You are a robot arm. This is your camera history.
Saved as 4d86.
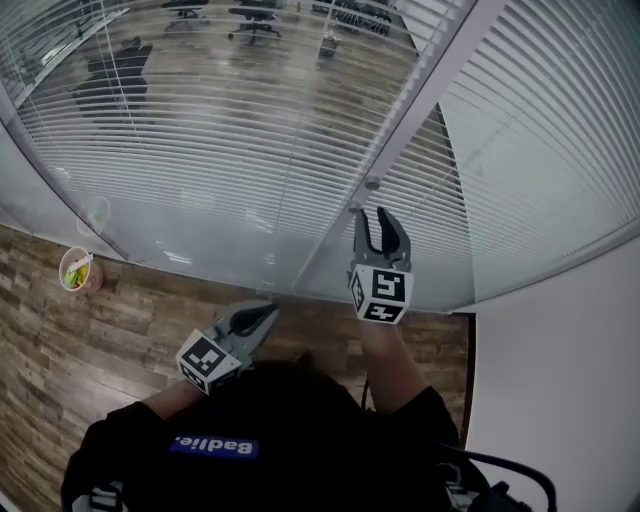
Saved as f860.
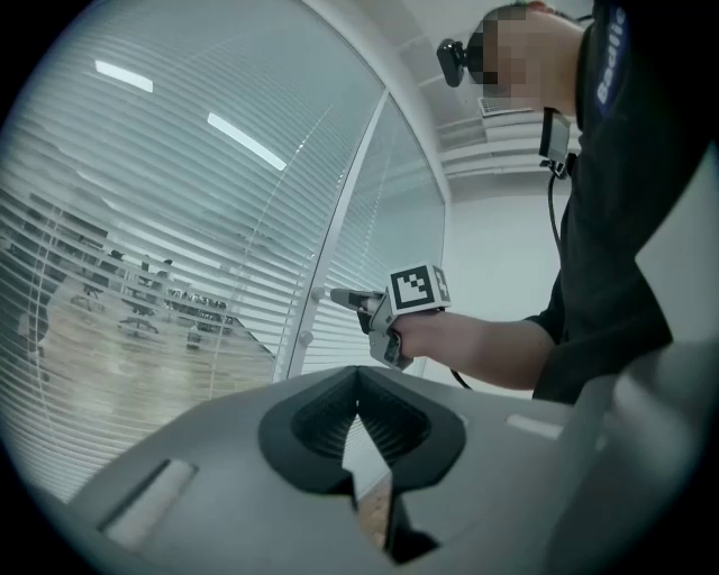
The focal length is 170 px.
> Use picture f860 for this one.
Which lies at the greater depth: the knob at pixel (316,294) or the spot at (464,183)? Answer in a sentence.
The spot at (464,183), it's more distant.
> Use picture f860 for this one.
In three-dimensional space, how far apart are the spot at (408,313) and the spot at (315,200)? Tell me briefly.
Roughly 27.3 cm in a straight line.
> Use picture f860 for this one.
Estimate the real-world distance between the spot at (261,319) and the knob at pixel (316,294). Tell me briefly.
roughly 10.4 cm
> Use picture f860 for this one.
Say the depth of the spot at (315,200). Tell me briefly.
About 31.0 cm from the camera.
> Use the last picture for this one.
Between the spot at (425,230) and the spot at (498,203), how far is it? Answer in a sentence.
I get 88.9 cm.
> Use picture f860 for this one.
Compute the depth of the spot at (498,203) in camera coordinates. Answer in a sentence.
That's 102.2 cm.
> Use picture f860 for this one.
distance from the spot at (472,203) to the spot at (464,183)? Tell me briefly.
About 24.4 cm.
